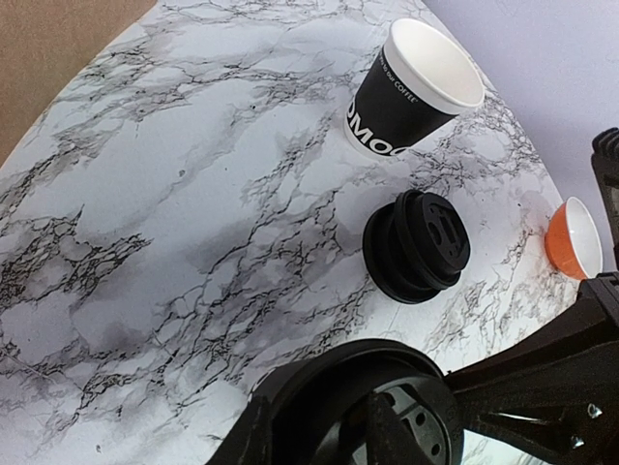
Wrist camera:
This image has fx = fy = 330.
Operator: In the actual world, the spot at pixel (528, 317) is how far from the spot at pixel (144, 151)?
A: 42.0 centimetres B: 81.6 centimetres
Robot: A
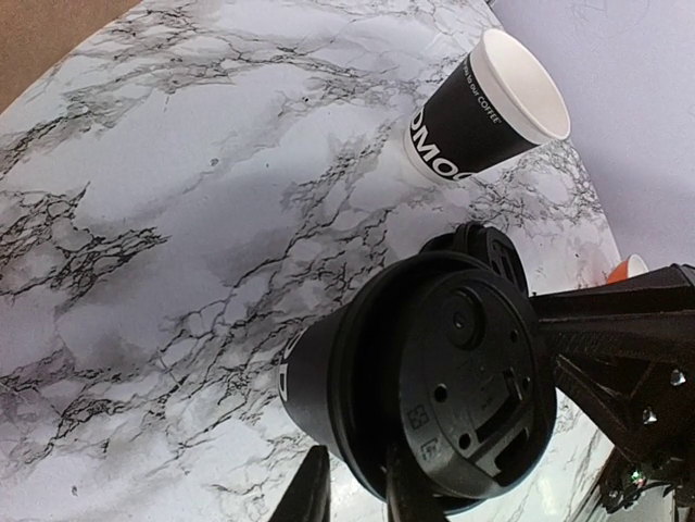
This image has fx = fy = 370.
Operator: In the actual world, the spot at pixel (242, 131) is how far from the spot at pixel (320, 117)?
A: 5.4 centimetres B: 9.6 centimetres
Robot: A
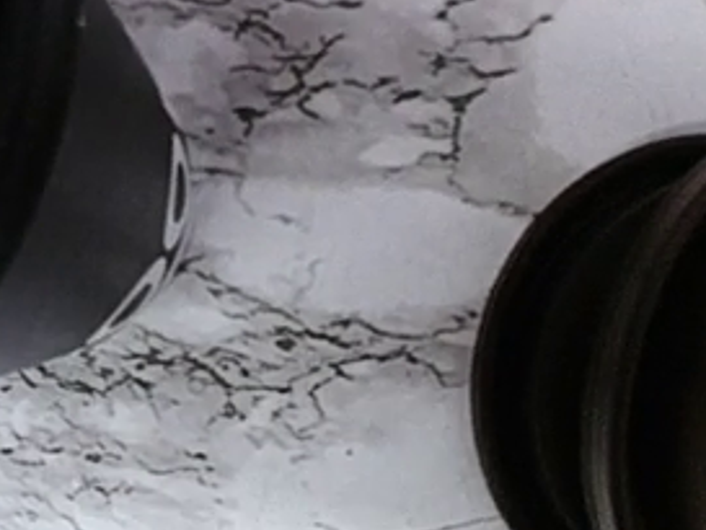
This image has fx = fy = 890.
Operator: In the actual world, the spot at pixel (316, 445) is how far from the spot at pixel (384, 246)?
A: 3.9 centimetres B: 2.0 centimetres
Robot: A
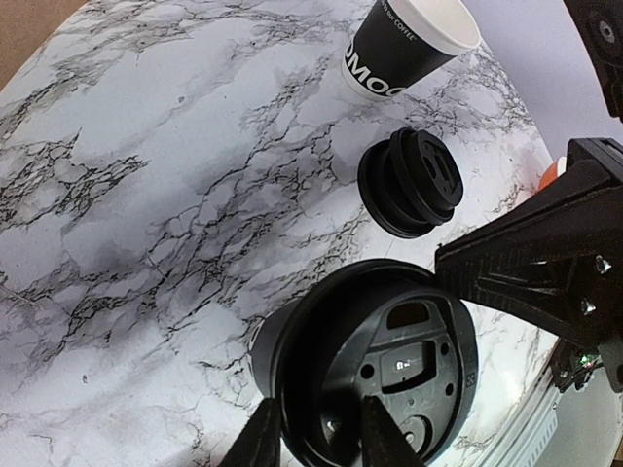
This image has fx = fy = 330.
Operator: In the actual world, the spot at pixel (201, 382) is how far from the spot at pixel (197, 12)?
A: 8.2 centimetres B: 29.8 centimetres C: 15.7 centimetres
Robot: B
